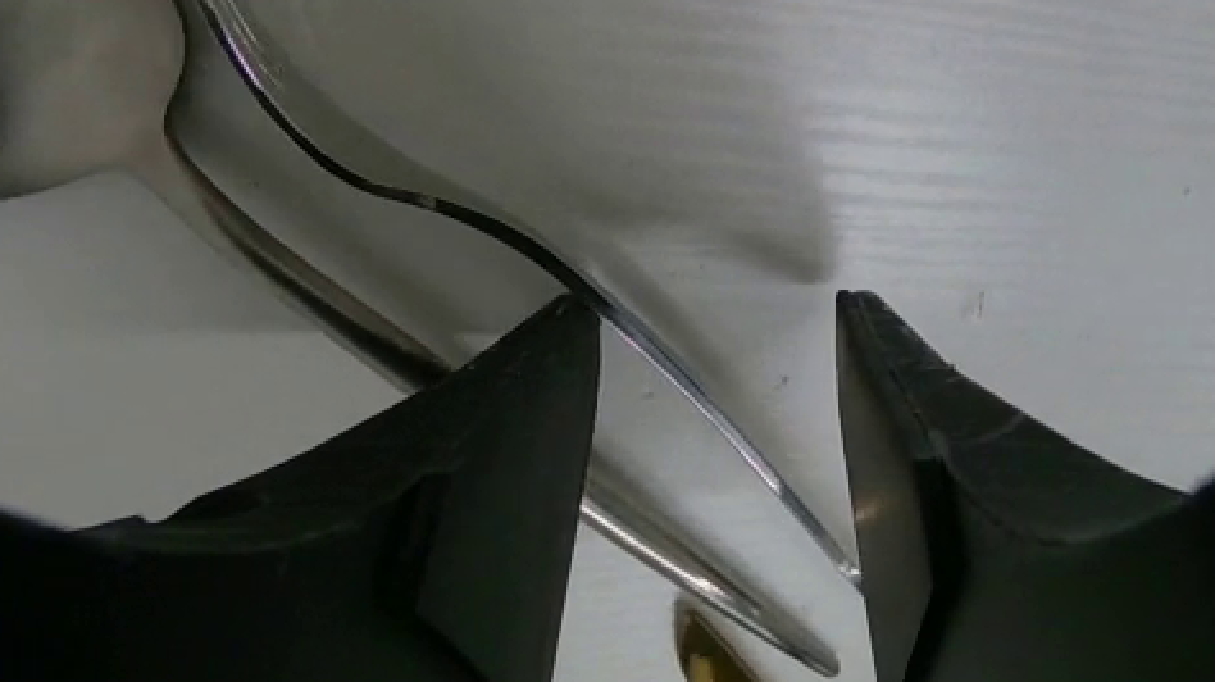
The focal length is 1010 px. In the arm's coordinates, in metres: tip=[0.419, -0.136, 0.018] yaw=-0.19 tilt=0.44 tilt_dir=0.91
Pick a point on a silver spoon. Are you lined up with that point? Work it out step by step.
Silver spoon: pixel (49, 19)
Where the gripper would land: (704, 295)
Offset right in the image ≈ -0.067 m
Offset up in the image ≈ 0.055 m
Image right, in the arm's axes = (cos(yaw), sin(yaw)) = (cos(-0.19), sin(-0.19)) = (0.982, -0.189)
Image up, in the arm's axes = (-sin(yaw), cos(yaw)) = (0.189, 0.982)
Move = offset right × image right + offset up × image up = -0.067 × (0.982, -0.189) + 0.055 × (0.189, 0.982) = (-0.055, 0.067) m
Goal = tip + move = (0.419, -0.136) + (-0.055, 0.067) = (0.364, -0.069) m
Distance to move = √((-0.055)² + 0.067²) = 0.087 m
Lined up (within 0.02 m)? 0.087 ≥ 0.02, so no
